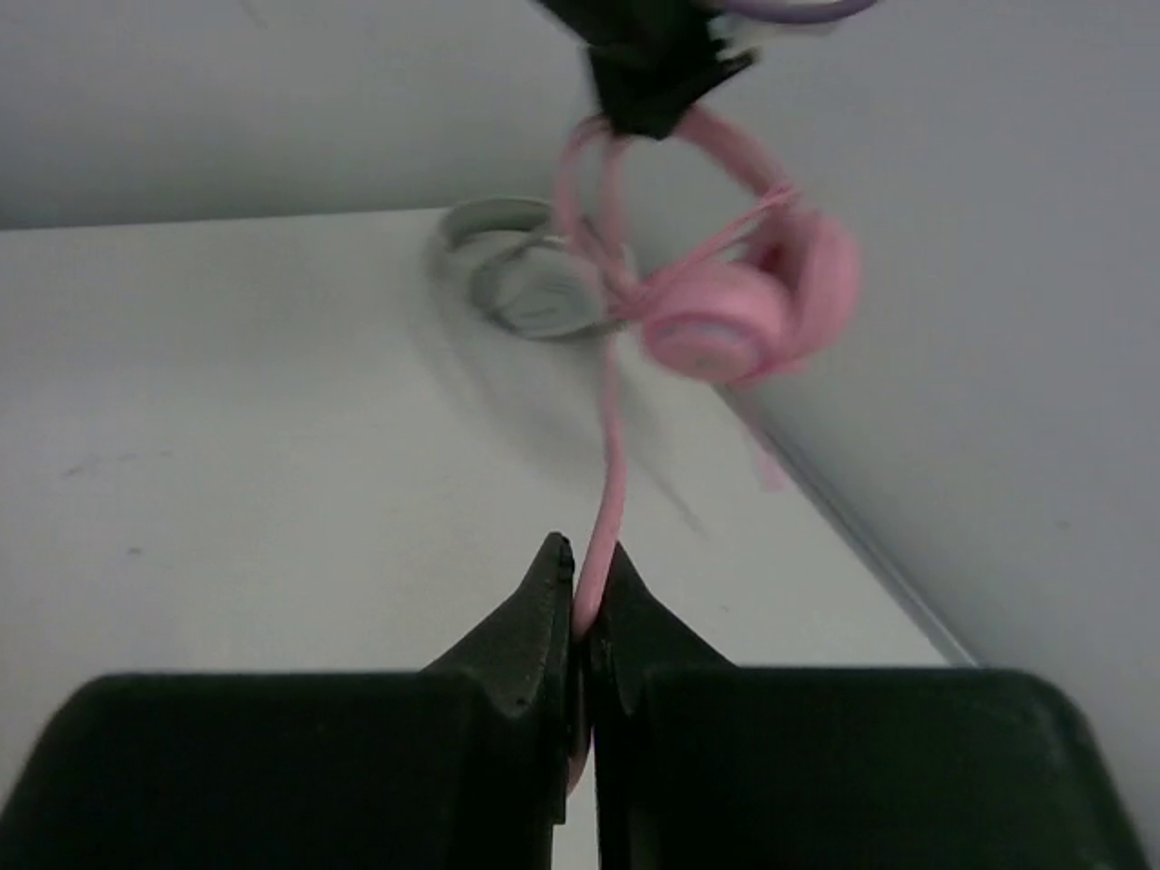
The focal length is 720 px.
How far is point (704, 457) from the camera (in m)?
0.712
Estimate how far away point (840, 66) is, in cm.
68.4
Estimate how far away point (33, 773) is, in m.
0.031
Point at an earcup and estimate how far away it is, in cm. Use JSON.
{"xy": [718, 321], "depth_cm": 44.9}
